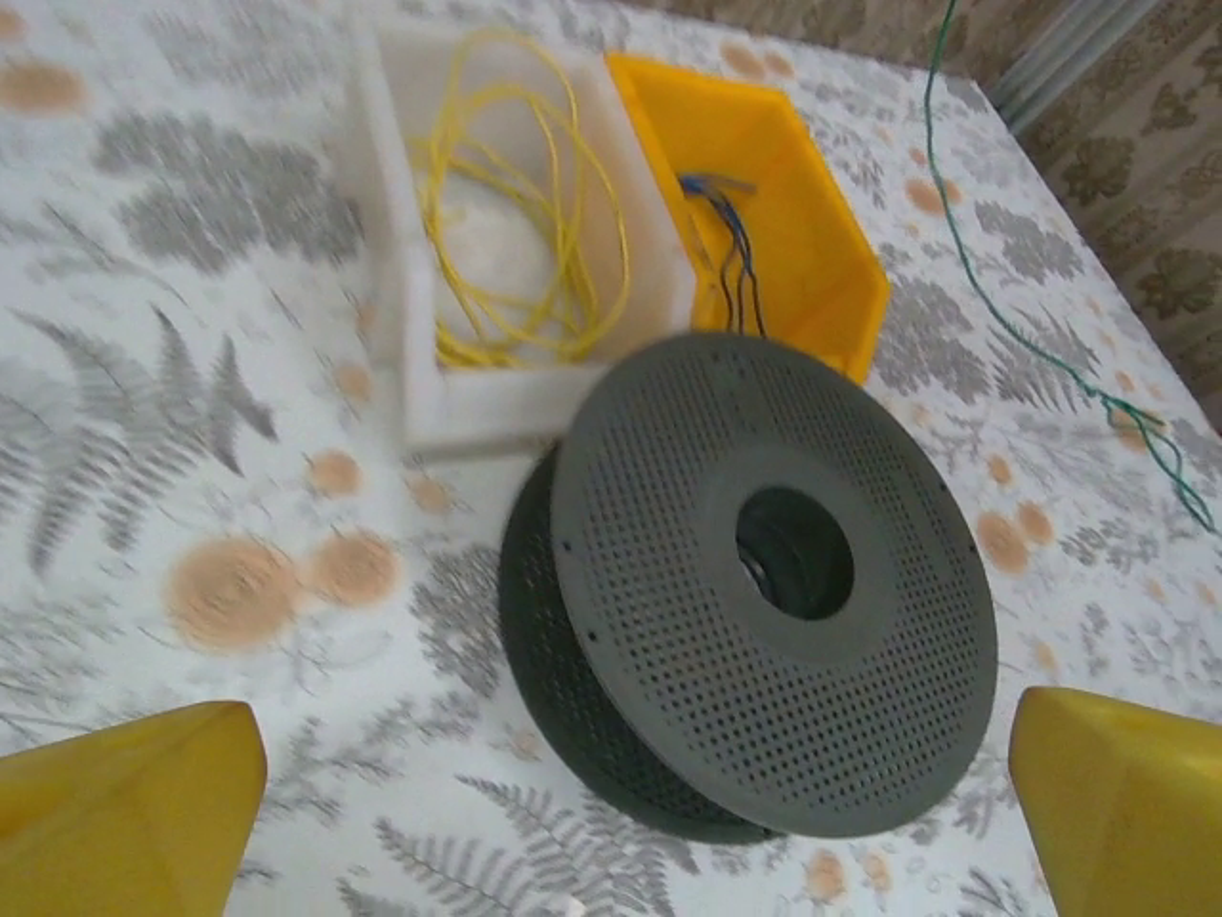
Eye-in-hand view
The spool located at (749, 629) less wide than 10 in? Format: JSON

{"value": true}

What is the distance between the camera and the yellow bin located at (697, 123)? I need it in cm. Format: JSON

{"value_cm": 41.1}

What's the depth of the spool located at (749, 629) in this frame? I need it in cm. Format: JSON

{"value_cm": 25.7}

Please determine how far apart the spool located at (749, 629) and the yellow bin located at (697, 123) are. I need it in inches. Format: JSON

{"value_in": 11.4}

